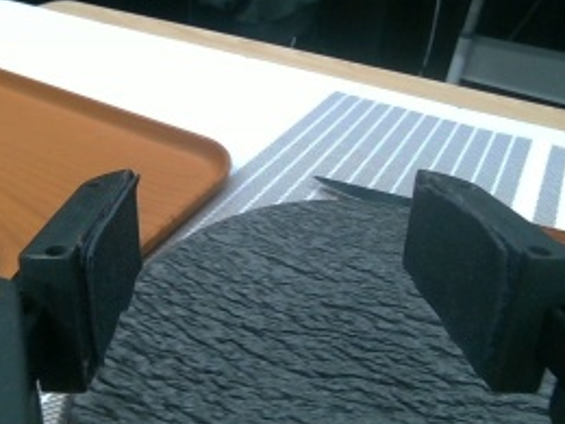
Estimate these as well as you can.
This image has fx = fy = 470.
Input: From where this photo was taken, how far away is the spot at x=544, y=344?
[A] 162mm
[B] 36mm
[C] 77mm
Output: C
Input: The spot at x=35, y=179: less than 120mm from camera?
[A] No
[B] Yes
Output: A
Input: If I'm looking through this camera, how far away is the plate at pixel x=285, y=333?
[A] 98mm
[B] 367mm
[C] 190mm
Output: C
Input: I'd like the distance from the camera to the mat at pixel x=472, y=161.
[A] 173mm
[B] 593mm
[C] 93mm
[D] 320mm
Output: D
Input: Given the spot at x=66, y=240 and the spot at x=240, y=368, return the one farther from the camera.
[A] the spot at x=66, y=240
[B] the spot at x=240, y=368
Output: B
